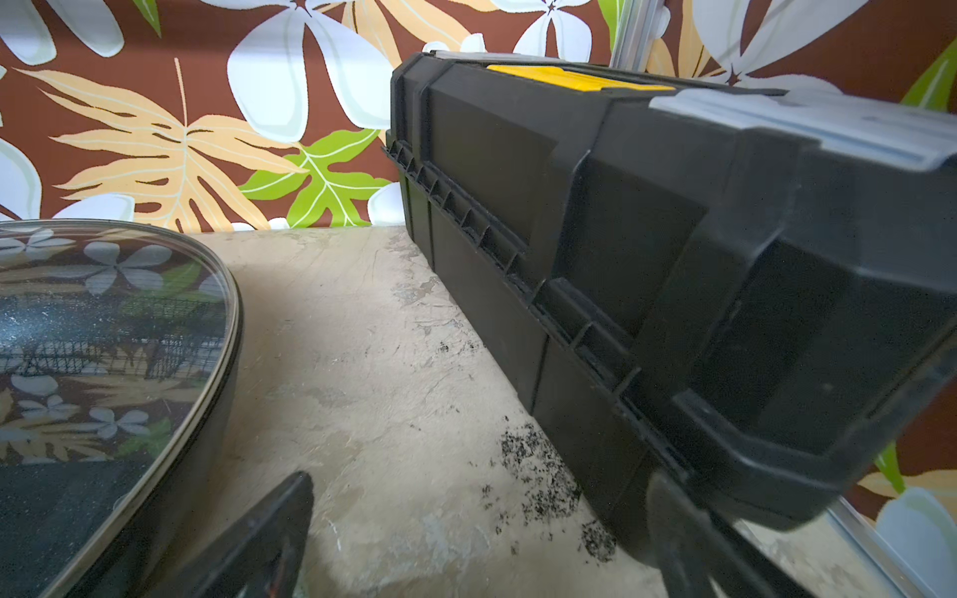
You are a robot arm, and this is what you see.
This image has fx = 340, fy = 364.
### For alignment with the toolbox located at <620, 232>, how much vertical motion in the tool frame does the gripper need in centimeters? Roughly is fine. Write numbers in words.
five centimetres up

### The toolbox located at <620, 232> — depth in centimeters? Roughly is fine. Write numbers in words.
thirteen centimetres

### Operator check: the toolbox located at <620, 232> left or right of TCP?
right

